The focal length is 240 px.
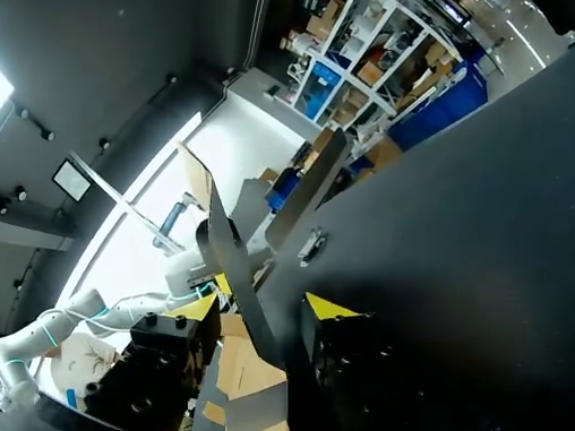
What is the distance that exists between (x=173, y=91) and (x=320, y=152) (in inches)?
114.76

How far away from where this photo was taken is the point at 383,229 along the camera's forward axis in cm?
34.0

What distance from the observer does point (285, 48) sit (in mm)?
2808

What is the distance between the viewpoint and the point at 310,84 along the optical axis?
3.078 m

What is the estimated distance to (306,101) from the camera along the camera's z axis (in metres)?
3.474

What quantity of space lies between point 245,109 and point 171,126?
49.67 inches

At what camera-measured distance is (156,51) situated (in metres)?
2.373

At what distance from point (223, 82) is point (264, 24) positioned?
1211mm

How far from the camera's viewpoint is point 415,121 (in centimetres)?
192.3

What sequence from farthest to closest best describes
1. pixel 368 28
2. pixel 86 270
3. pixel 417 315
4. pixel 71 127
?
pixel 86 270, pixel 71 127, pixel 368 28, pixel 417 315

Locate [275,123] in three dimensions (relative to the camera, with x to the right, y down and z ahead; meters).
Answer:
(-0.170, -1.463, 3.618)

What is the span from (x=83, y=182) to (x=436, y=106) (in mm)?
2883

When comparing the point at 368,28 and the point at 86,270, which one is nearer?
the point at 368,28

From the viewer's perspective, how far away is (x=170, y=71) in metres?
2.975

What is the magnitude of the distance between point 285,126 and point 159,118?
2059mm

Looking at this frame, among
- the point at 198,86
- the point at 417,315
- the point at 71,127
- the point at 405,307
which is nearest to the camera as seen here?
the point at 417,315

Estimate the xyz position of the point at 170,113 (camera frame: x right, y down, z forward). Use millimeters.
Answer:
(-1857, -1658, 3267)

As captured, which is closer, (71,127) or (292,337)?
(292,337)

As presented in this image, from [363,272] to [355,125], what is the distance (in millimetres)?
3473

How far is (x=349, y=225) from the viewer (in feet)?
1.576

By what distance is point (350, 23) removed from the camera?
6.274 ft

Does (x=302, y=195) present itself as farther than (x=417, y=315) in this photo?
Yes

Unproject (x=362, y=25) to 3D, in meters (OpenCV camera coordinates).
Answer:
(0.803, -1.849, 1.710)
